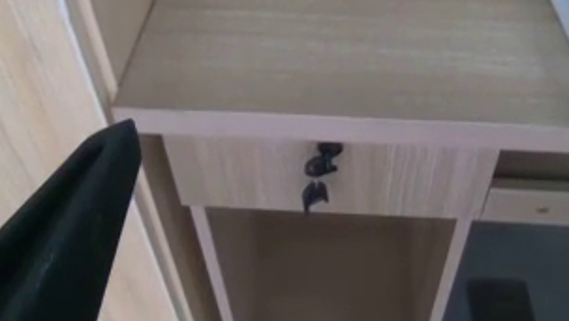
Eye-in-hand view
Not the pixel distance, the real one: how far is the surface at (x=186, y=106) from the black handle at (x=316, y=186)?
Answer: 4.8 inches
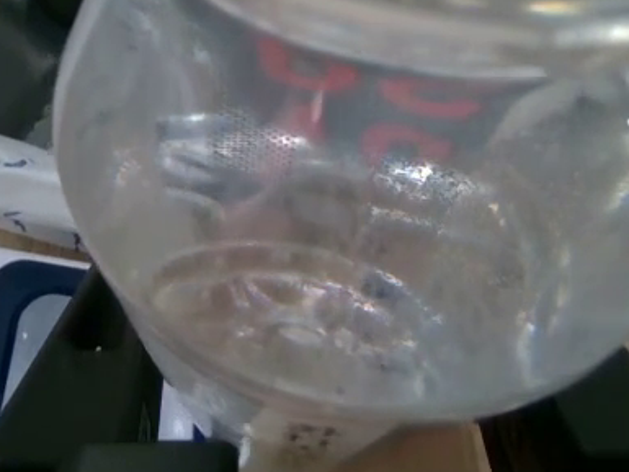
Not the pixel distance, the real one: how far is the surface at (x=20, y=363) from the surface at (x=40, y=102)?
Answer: 4.4 inches
